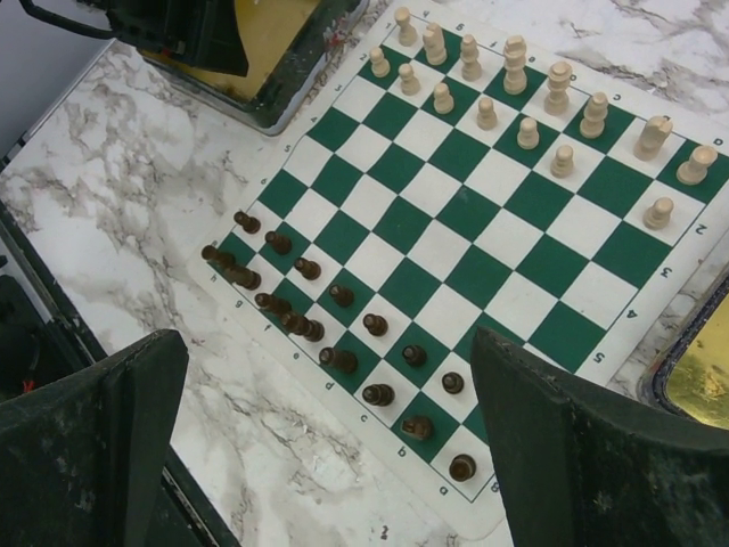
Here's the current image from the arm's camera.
Comparing the spot at pixel column 88, row 522 with the spot at pixel column 284, row 390, the nearer to the camera is the spot at pixel column 88, row 522.
Of the spot at pixel column 549, row 472 and the spot at pixel column 425, row 72, the one sitting further away is the spot at pixel column 425, row 72.
The estimated depth of the spot at pixel column 319, row 65 from the camera is 18.2 inches.
In the depth comparison of the spot at pixel column 91, row 261 and the spot at pixel column 34, row 515, the closer one is the spot at pixel column 34, row 515.
